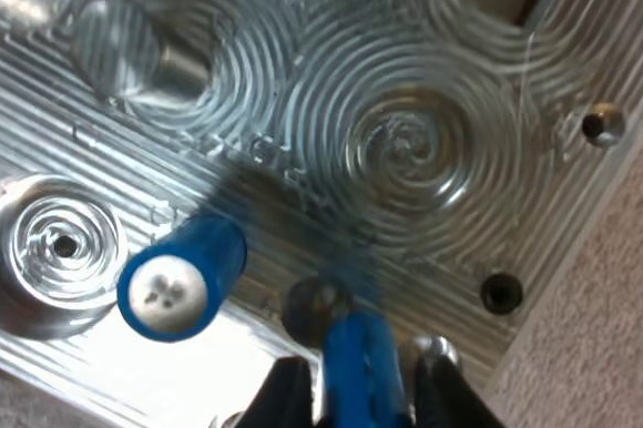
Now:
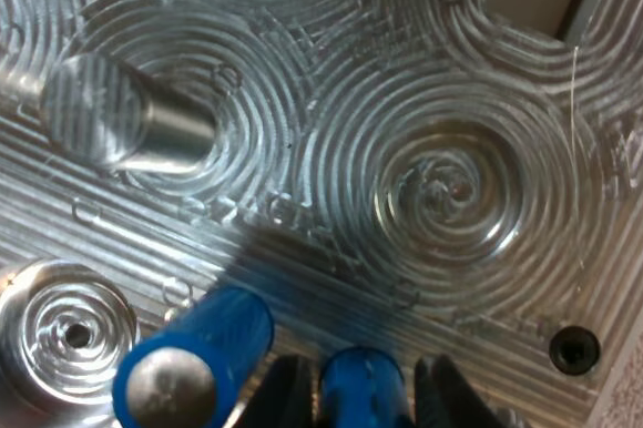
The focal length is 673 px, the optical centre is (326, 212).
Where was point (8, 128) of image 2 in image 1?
[17, 51]
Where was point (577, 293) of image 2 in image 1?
[509, 246]
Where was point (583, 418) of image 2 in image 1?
[503, 351]
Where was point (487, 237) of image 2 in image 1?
[439, 192]
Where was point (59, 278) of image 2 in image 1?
[52, 192]
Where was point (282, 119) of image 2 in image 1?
[270, 70]
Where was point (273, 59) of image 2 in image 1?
[267, 14]
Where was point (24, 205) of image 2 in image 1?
[29, 124]
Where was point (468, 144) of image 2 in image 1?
[431, 109]
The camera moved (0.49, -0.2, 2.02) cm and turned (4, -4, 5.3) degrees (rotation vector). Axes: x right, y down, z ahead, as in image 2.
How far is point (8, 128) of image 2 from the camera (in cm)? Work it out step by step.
In image 1: (17, 51)
Lens distortion: small
Without the rotation = (17, 51) rotated by (-4, 4, -5.3) degrees = (65, 130)
Parallax in x = 65 − 8 = 57 px
Pixels from centre = 65 − 326 = -261 px
Depth = (focal length × move right − pixels from centre × move ahead) ÷ parallax = (673 × 0.49 − (-261) × 2.02) ÷ 57 = (329.77 − (-527.22)) ÷ 57 = 856.99 ÷ 57 = 15.0 cm
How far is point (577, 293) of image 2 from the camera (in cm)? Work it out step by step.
In image 1: (509, 246)
Lens distortion: small
Without the rotation = (509, 246) rotated by (-4, 4, -5.3) degrees = (566, 275)
Parallax in y = 275 − 293 = -18 px
Pixels from centre = 275 − 212 = 63 px
Depth = (focal length × move down − pixels from centre × move ahead) ÷ parallax = (673 × (-0.2) − 63 × 2.02) ÷ (-18) = (-134.6 − 127.26) ÷ (-18) = -261.86 ÷ (-18) = 14.5 cm
